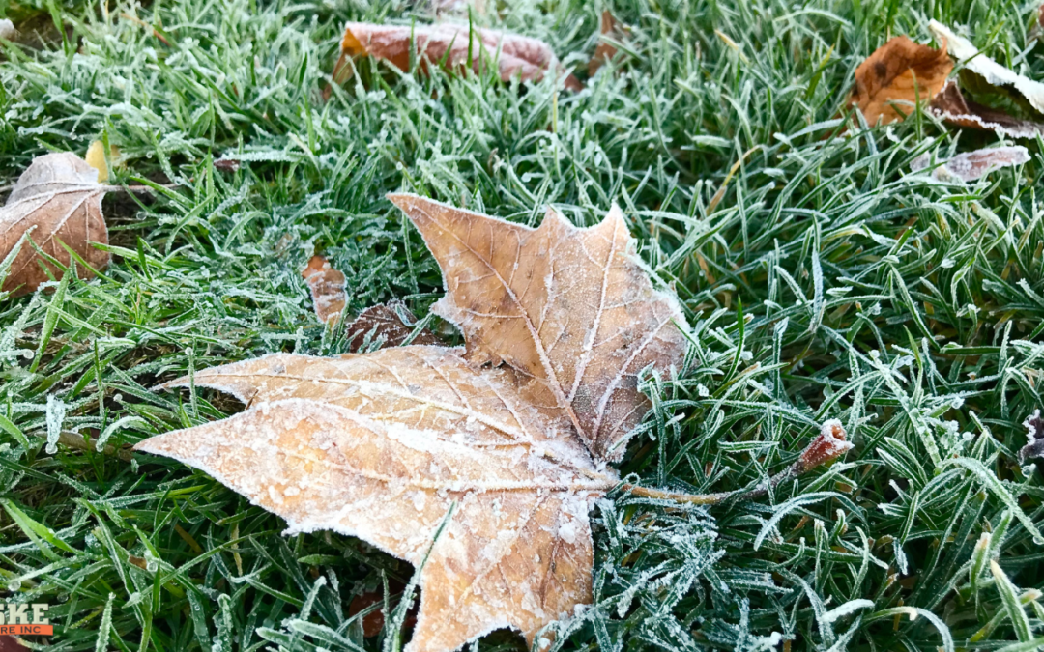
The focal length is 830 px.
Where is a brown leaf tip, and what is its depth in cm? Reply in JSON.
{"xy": [325, 289], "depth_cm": 32.9}
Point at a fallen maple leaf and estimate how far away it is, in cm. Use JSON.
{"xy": [451, 48], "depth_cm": 41.3}
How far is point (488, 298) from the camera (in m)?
0.280
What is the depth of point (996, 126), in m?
0.348
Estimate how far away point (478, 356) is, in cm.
27.7
